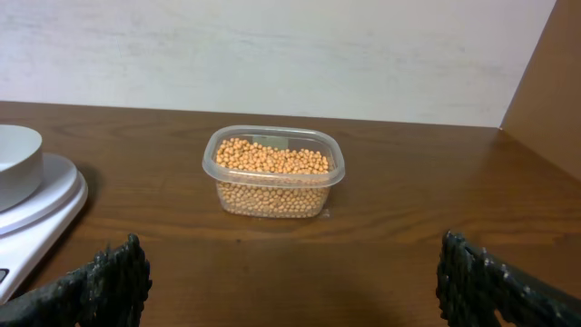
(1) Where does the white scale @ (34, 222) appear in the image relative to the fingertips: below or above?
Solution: Above.
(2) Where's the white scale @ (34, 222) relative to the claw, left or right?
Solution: Left.
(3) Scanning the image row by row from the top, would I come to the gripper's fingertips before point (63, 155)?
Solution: No.
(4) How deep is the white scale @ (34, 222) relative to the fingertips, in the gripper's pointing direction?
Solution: Approx. 155 millimetres.
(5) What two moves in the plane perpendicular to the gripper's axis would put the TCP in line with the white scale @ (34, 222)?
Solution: Left: 241 millimetres; down: 96 millimetres.
